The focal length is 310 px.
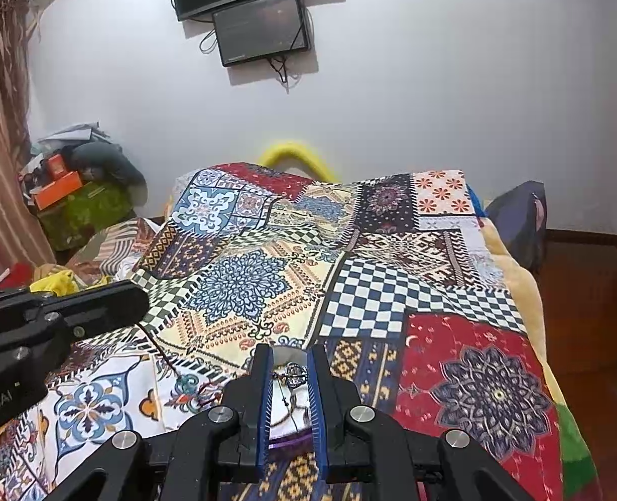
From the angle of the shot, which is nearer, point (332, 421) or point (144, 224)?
point (332, 421)

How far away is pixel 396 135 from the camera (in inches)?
50.50

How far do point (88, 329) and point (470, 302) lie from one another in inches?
15.38

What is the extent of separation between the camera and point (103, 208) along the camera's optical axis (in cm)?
143.4

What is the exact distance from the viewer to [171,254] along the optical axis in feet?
1.854

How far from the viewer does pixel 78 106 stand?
137.5cm

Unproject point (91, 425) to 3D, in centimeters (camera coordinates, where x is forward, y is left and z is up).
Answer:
(18.7, 18.7, -14.8)

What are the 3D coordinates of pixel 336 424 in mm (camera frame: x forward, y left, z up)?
(71, -8, -44)

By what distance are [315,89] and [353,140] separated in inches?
11.34

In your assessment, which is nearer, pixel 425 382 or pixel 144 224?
pixel 425 382

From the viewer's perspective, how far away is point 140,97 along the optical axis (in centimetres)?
134.0

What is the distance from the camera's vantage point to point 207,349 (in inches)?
11.59

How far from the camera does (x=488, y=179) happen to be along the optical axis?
1.286 metres

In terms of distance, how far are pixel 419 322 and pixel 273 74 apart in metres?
1.289

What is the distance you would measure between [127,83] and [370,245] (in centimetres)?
158.8

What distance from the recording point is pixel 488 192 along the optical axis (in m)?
1.318

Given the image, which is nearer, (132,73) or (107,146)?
(132,73)

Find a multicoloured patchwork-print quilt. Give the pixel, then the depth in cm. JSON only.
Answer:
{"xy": [244, 278], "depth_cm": 38.3}
